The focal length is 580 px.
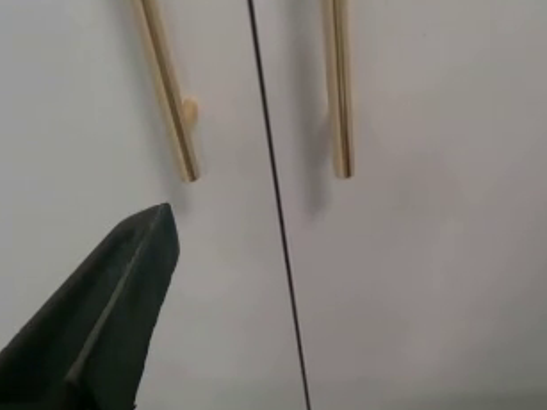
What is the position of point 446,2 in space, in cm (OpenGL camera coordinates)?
(7.2, 8.4, -24.0)

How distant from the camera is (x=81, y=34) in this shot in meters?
0.261

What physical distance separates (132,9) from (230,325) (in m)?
0.207

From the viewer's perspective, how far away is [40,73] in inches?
10.78

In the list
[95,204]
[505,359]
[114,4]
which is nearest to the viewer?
[114,4]

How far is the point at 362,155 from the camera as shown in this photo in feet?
0.950

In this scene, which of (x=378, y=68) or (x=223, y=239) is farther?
(x=223, y=239)

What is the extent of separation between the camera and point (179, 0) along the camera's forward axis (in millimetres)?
249

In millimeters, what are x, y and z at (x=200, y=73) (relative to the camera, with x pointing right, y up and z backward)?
(-31, 57, -269)

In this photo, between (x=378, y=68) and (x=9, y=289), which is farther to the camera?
(x=9, y=289)

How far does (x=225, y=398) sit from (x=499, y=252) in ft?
0.770

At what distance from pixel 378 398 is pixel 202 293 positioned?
0.171 meters

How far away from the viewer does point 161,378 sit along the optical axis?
1.388 ft

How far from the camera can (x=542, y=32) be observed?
0.805 ft

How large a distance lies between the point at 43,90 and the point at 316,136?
12.4 cm

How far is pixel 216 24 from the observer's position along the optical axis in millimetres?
254

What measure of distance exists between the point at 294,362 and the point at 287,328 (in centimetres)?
3.8

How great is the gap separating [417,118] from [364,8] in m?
0.059

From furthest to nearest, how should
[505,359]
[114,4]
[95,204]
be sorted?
[505,359] → [95,204] → [114,4]

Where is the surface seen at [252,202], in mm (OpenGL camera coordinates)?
(-10, 1, -315)

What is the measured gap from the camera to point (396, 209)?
311 millimetres

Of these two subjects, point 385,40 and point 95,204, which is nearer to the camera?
point 385,40

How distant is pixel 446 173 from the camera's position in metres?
0.295
